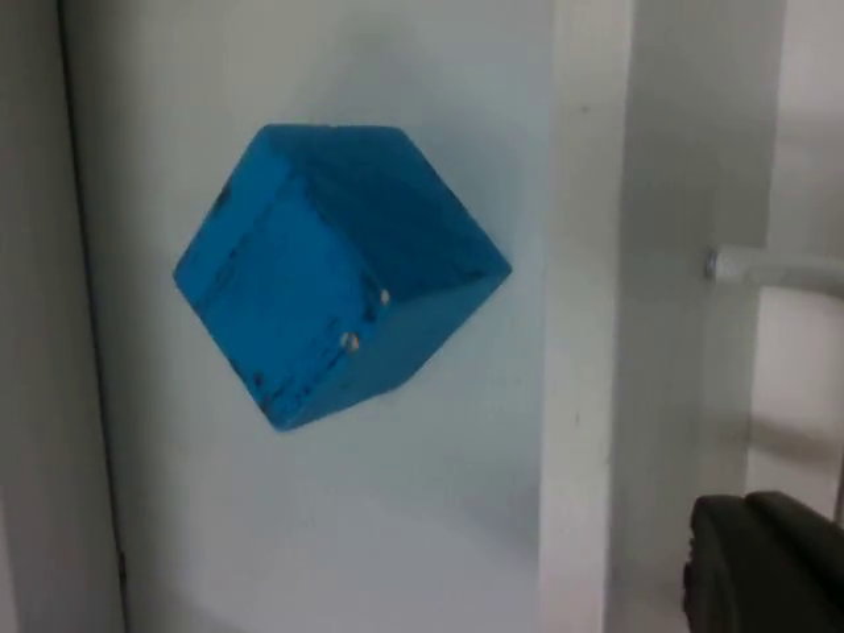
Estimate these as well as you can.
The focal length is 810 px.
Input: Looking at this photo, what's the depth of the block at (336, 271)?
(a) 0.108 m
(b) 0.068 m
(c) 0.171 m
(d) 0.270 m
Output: c
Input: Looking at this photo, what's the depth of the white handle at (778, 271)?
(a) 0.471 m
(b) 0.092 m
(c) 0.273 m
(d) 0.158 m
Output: d
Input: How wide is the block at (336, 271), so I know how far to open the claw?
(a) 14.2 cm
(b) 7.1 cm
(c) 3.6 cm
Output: b
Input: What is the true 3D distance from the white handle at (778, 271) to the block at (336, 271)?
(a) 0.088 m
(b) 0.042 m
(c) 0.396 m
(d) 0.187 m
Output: a
